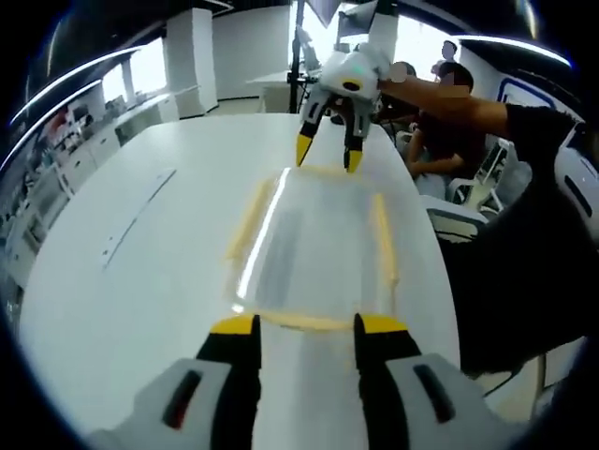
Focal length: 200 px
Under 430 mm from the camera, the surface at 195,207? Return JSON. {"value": true}
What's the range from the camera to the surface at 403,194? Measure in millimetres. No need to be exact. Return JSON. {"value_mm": 361}
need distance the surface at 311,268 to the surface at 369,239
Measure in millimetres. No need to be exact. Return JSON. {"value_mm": 100}
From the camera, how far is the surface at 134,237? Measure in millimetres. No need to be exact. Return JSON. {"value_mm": 264}
